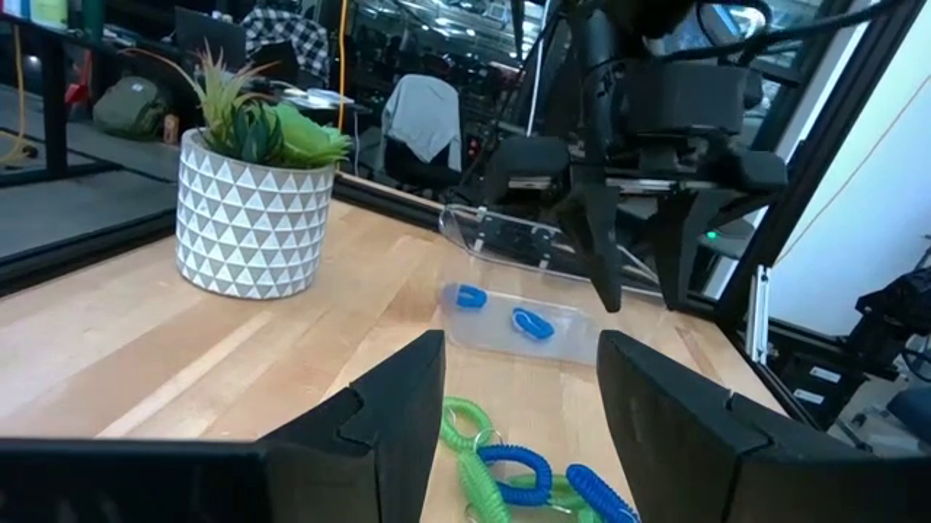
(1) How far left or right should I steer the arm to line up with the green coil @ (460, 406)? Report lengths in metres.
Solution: 0.018 metres to the left
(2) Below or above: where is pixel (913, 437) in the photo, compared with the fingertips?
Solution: Below
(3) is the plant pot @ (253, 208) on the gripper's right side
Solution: No
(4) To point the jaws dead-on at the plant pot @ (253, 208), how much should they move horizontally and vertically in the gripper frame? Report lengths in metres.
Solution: 0.193 metres to the left, 0.034 metres down
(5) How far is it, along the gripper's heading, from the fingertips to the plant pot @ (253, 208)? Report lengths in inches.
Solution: Approximately 11.5 inches
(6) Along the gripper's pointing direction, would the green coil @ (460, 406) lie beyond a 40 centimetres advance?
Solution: No
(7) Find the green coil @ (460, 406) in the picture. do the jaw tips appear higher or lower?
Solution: Higher
